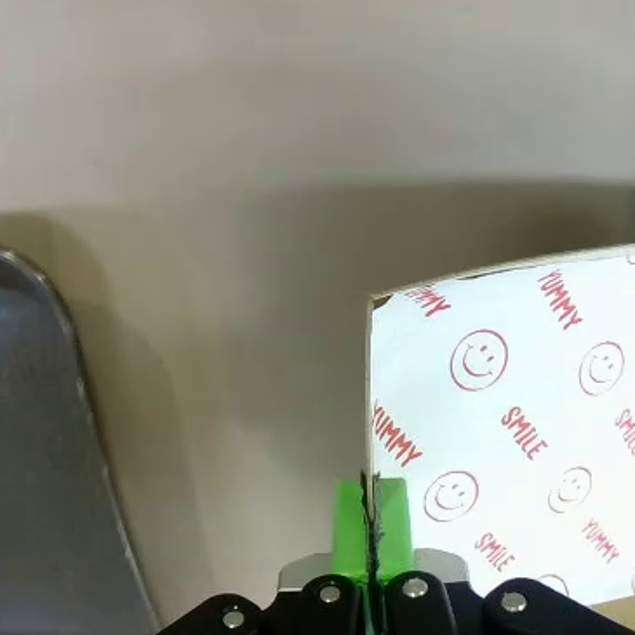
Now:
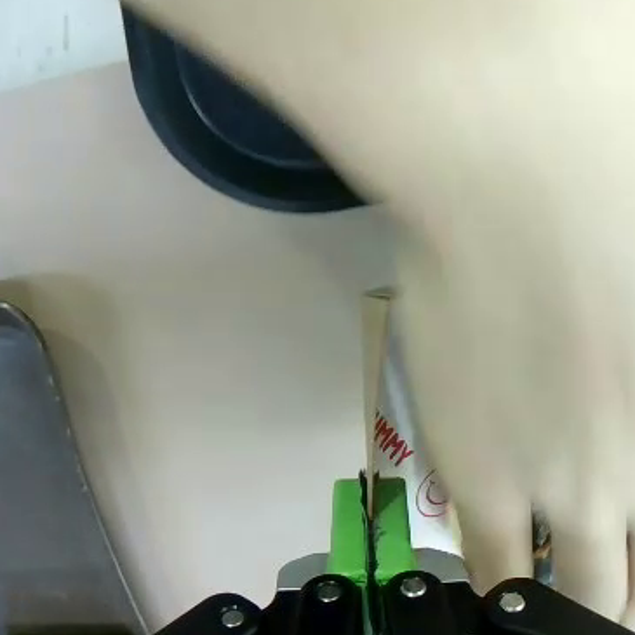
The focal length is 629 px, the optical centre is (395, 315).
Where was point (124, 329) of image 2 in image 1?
[203, 305]
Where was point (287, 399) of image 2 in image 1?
hidden
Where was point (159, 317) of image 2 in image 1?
[265, 290]
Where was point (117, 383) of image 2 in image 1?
[183, 390]
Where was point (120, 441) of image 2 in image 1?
[180, 476]
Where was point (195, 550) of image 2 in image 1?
hidden
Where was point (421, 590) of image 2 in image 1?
on the gripper
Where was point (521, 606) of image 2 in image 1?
on the gripper
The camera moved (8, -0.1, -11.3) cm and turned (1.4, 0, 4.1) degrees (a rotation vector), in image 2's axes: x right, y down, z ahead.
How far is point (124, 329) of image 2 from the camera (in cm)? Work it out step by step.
Match in image 1: (203, 305)
Lens distortion: too large to triangulate
Estimated depth ~ 31.0 cm
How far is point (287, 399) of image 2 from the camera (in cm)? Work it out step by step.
Match in image 1: hidden, so can't triangulate
Estimated depth ~ 33.1 cm
